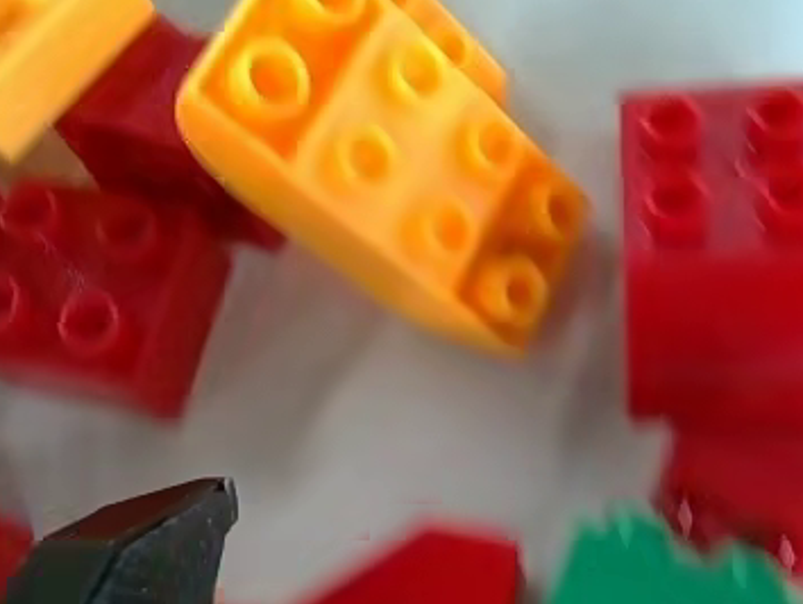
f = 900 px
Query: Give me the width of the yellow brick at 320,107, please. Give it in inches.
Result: 1.2 inches.
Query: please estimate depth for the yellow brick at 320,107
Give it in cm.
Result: 11.2 centimeters.
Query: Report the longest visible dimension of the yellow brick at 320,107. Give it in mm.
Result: 54 millimeters.
